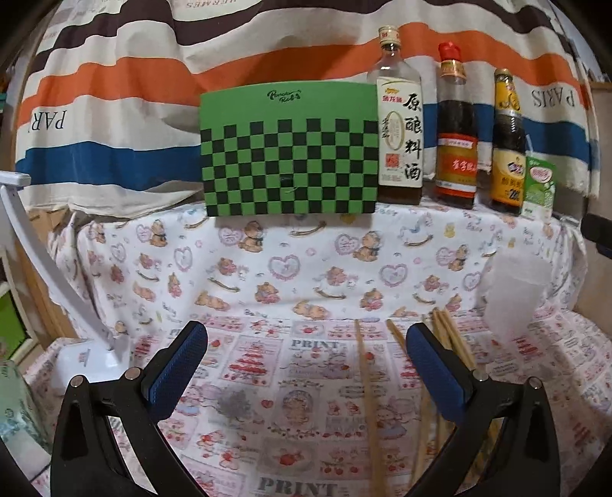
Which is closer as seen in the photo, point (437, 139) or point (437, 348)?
point (437, 348)

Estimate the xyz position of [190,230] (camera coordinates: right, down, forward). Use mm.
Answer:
(-135, -29, 253)

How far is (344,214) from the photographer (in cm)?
24.3

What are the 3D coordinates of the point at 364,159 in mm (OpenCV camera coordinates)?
(56, -88, 201)

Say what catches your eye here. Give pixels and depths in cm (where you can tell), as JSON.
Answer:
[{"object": "white lamp", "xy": [84, 351]}, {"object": "green checkered box", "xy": [290, 152], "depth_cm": 20.0}, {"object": "striped cloth", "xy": [191, 57]}, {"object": "green drink carton", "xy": [539, 187]}, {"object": "translucent plastic cup", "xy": [516, 290]}]

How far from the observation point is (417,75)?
20.4 cm

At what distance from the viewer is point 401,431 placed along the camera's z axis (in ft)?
0.449

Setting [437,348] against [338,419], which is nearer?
[437,348]

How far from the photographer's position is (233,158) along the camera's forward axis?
202mm

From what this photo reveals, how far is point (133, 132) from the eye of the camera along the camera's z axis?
21.5 cm

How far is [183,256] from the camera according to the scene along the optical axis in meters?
0.263

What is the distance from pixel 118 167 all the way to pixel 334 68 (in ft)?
1.136

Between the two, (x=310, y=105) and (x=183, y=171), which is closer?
(x=310, y=105)

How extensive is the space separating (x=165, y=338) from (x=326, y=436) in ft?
0.797

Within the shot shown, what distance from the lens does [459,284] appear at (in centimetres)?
27.3

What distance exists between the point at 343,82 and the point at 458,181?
0.640 feet

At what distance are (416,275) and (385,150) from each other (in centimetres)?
15.6

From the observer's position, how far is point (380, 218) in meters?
0.244
